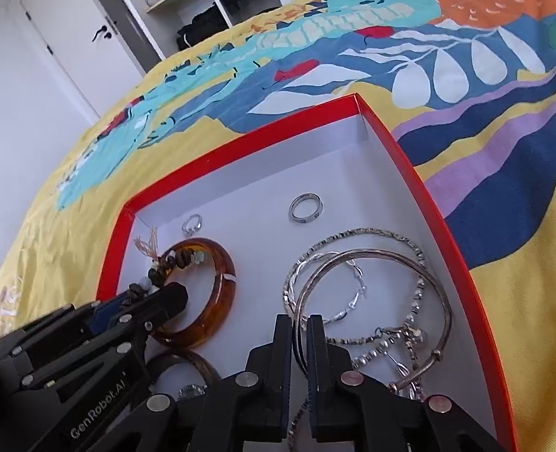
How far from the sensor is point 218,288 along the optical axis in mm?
156

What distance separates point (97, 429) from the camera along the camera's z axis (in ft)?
0.207

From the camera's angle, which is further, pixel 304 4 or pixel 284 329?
pixel 304 4

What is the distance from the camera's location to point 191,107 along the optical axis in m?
0.398

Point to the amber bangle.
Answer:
(217,296)

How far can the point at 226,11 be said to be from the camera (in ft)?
3.815

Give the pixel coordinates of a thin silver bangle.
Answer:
[385, 255]

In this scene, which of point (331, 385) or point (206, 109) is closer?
point (331, 385)

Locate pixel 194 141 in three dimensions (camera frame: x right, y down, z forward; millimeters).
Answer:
(-94, -95, 301)

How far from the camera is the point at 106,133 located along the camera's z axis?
2.139 feet

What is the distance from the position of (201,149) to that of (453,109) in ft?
0.773

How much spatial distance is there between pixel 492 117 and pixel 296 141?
0.466 feet

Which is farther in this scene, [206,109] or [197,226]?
[206,109]

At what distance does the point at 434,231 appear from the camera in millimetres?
105

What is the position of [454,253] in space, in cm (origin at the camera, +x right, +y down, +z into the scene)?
(6.3, 0.9, 8.7)

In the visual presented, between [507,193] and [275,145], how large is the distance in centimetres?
15.1

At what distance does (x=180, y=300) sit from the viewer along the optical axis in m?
0.159

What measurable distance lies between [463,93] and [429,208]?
15.4cm

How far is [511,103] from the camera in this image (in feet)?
0.468
